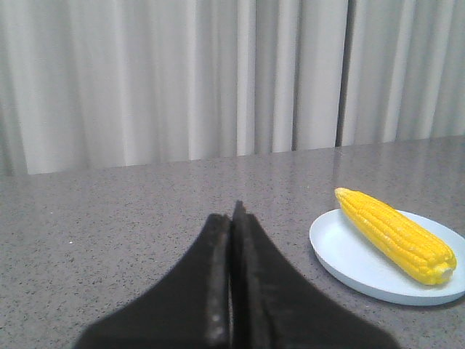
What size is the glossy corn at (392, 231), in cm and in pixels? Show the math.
Physical size ~ 17.9 cm
Endpoints: (337, 188), (450, 276)
Apparent size = sqrt((450 - 337)**2 + (276 - 188)**2) = 143 px
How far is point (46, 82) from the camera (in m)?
0.660
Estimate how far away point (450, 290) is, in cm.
36.5
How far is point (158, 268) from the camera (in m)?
0.411
